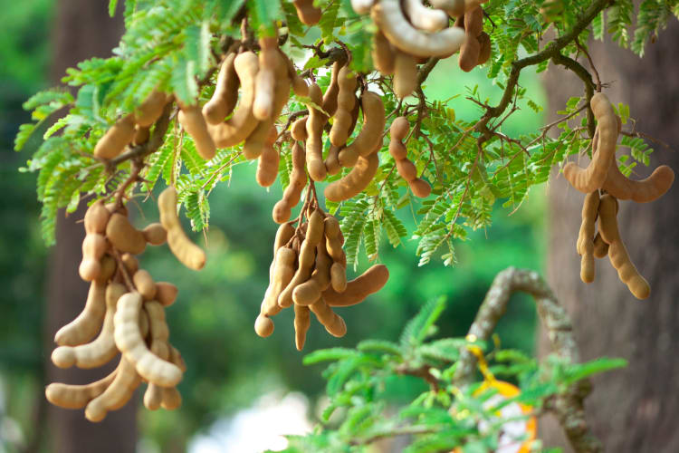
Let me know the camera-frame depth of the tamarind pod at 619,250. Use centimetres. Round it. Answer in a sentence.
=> From the lens, the tamarind pod at 619,250 is about 126 centimetres away.
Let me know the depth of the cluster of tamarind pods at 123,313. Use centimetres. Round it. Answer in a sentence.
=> From the lens, the cluster of tamarind pods at 123,313 is about 104 centimetres away.
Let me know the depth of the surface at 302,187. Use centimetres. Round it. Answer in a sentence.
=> From the lens, the surface at 302,187 is about 123 centimetres away.
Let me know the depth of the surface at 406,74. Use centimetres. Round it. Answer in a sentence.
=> From the lens, the surface at 406,74 is about 105 centimetres away.
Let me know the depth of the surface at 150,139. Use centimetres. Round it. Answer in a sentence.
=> From the lens, the surface at 150,139 is about 109 centimetres away.
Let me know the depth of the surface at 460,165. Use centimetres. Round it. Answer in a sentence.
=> From the lens, the surface at 460,165 is about 147 centimetres away.
